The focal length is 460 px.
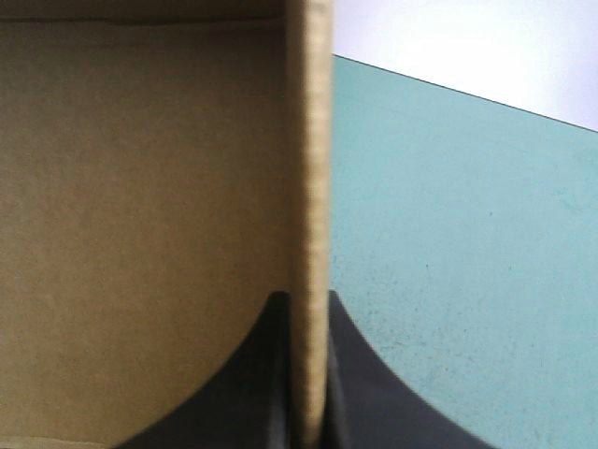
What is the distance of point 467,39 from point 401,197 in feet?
0.794

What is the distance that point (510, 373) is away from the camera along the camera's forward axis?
1.274 feet

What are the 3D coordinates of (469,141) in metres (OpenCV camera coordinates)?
(0.183, -0.065, 0.495)

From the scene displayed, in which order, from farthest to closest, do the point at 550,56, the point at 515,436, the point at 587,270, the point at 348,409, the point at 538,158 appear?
1. the point at 550,56
2. the point at 538,158
3. the point at 587,270
4. the point at 515,436
5. the point at 348,409

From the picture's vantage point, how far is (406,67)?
0.541 metres

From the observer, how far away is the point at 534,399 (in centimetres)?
37.9

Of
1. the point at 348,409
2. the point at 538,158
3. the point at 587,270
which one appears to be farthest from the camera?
the point at 538,158

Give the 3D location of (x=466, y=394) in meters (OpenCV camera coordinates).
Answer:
(0.138, 0.156, 0.380)

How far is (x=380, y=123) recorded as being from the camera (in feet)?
1.650

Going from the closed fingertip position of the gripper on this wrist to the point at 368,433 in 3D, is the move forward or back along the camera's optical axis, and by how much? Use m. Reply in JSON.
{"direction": "back", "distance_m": 0.060}

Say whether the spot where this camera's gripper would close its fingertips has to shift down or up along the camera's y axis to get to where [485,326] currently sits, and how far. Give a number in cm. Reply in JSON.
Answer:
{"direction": "down", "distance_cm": 7.6}

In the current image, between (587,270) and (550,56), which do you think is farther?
(550,56)

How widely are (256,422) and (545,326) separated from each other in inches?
16.33

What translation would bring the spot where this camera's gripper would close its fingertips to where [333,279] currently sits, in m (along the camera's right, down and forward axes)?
(0.031, 0.037, 0.297)

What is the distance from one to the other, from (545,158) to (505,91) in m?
0.093

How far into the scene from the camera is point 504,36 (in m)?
0.570

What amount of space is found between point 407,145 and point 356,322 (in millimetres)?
198

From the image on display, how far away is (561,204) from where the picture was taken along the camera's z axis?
1.524ft

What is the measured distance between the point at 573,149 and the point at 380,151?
20.6cm

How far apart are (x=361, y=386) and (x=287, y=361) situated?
1.6cm

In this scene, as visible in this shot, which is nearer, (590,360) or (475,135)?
(590,360)

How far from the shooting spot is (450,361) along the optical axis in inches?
15.40

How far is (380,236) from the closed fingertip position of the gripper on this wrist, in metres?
0.328

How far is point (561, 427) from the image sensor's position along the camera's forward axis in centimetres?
37.1

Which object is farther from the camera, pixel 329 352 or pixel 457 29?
pixel 457 29

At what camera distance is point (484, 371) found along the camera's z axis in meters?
0.388

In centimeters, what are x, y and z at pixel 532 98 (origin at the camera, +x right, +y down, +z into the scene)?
(26.5, -11.8, 52.7)
